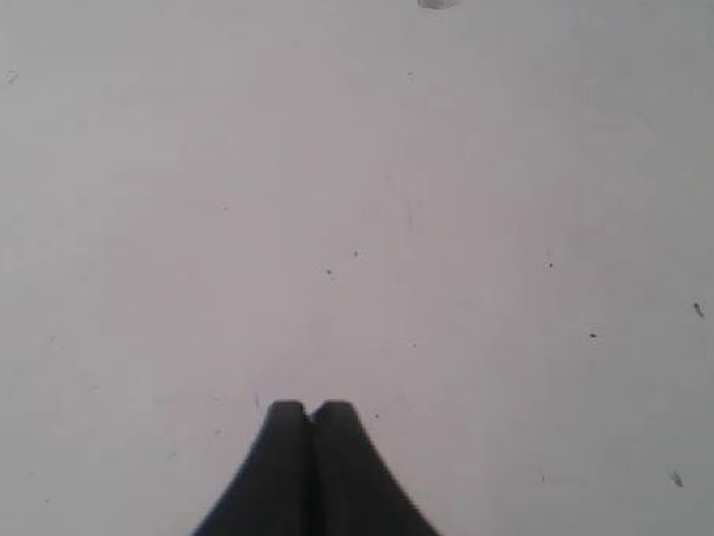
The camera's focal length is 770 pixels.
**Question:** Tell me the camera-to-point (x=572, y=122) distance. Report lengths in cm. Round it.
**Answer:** 39

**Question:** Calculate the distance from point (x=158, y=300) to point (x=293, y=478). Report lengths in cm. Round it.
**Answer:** 24

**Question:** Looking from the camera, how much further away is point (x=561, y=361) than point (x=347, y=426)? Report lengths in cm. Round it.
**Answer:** 18

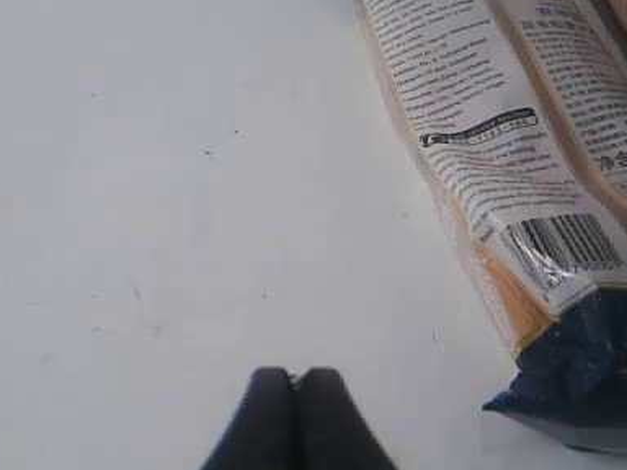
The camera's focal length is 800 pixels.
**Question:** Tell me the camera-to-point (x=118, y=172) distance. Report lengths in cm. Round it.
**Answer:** 31

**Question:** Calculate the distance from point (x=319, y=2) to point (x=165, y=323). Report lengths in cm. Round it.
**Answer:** 17

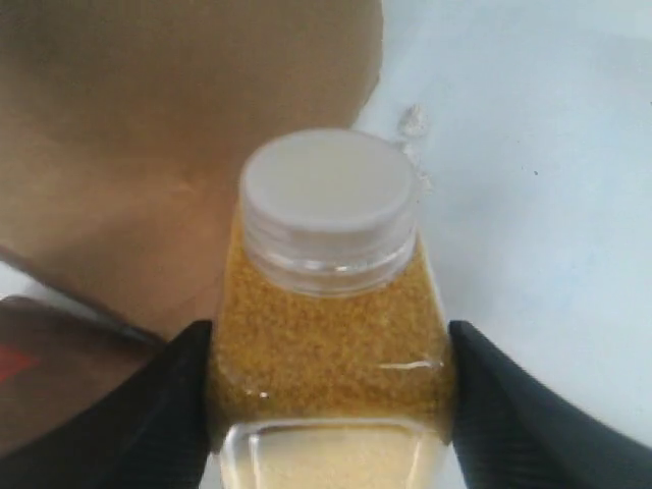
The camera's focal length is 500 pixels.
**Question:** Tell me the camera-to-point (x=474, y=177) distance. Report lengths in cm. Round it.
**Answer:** 28

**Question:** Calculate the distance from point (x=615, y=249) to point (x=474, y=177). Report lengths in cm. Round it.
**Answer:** 8

